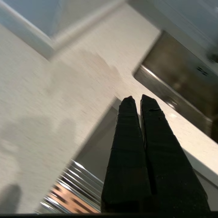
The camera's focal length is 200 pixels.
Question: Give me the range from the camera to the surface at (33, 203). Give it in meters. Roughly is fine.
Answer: approx. 0.31 m

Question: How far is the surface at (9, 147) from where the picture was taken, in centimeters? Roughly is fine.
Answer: approx. 34 cm

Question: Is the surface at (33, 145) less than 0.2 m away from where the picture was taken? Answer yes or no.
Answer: no

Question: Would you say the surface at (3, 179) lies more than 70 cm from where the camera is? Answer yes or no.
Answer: no

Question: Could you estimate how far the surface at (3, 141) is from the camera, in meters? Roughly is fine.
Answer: approx. 0.34 m

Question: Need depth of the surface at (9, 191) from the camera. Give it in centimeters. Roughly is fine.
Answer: approx. 30 cm

